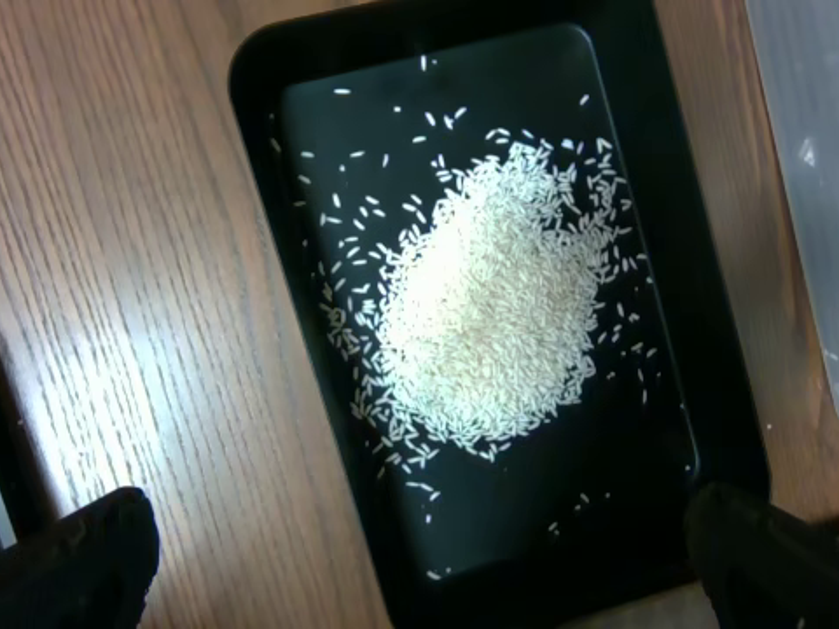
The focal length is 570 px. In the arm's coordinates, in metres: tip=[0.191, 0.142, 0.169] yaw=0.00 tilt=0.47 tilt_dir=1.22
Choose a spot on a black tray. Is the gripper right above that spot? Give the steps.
Black tray: at (521, 55)
Where the gripper would land: (351, 379)
Gap right in the picture: about 0.081 m
Gap up in the picture: about 0.158 m
Picture right, in the arm's axes = (cos(yaw), sin(yaw)) = (cos(0.00), sin(0.00)) = (1.000, 0.000)
Picture up, in the arm's axes = (-sin(yaw), cos(yaw)) = (0.000, 1.000)
Move = gap right * picture right + gap up * picture up = 0.081 * (1.000, 0.000) + 0.158 * (0.000, 1.000) = (0.081, 0.158) m
Goal = tip + move = (0.191, 0.142) + (0.081, 0.158) = (0.272, 0.300) m
Distance to move = sqrt(0.081^2 + 0.158^2) = 0.178 m
Lined up (within 0.02 m)? 0.178 >= 0.02, so no
